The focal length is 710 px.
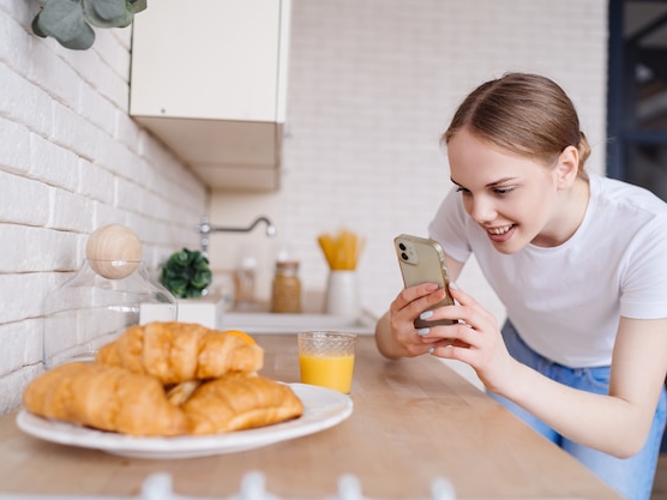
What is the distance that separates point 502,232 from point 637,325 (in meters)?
0.29

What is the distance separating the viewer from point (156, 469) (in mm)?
686

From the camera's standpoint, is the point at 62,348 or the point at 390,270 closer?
the point at 62,348

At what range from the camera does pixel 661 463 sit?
3.89 meters

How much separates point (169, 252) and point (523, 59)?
254cm

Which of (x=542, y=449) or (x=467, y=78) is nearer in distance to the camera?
(x=542, y=449)

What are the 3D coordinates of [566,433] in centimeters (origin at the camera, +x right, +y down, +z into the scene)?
(35, 28, 107)

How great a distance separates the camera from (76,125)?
115 centimetres

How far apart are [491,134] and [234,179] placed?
1950 millimetres

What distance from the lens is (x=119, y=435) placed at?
678 millimetres

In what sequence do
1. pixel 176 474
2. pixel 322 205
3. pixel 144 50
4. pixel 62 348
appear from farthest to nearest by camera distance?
pixel 322 205 > pixel 144 50 > pixel 62 348 > pixel 176 474

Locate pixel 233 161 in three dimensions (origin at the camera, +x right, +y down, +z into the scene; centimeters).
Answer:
(-34, -30, 239)

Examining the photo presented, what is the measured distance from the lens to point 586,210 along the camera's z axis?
143 centimetres

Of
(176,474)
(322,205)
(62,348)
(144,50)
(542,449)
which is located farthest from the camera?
(322,205)

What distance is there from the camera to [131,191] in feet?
5.17

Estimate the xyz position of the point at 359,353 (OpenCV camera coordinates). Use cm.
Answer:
(6, 24, 164)

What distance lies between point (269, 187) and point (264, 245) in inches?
12.6

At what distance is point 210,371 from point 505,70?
3.51m

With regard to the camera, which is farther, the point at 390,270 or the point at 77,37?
the point at 390,270

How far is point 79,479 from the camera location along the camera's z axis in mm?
656

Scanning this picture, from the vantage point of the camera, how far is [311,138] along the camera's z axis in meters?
3.85

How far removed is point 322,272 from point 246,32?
2375mm

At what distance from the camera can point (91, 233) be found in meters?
1.17
